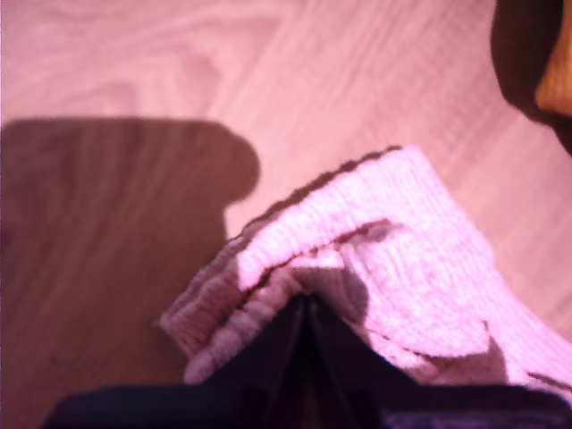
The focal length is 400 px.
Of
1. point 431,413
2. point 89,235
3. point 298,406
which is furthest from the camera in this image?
point 89,235

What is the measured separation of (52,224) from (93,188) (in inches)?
0.75

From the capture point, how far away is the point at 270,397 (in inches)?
3.01

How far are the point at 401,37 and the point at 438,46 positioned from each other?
0.02 metres

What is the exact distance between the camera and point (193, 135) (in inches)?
6.06

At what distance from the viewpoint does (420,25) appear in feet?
0.57

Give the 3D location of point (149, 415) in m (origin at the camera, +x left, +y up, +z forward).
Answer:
(0.019, -0.026, 0.054)

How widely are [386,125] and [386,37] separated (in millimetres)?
38

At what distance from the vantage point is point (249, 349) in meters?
0.10

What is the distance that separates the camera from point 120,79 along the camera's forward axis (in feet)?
0.49

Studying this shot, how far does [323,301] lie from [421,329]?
0.04 metres

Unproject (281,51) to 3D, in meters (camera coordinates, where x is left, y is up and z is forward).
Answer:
(0.004, 0.066, 0.159)

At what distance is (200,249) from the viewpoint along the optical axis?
0.490ft

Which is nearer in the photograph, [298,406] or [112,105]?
[298,406]

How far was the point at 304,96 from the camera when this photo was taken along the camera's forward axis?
0.16m

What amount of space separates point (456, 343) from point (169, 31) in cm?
15.4

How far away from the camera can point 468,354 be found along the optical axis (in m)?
0.14

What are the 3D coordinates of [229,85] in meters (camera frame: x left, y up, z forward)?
(0.024, 0.052, 0.156)

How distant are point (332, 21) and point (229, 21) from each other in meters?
0.04

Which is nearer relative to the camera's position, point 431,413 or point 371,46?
point 431,413

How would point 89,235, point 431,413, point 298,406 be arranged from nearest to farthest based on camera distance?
point 431,413, point 298,406, point 89,235

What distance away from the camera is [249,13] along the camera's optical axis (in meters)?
0.16
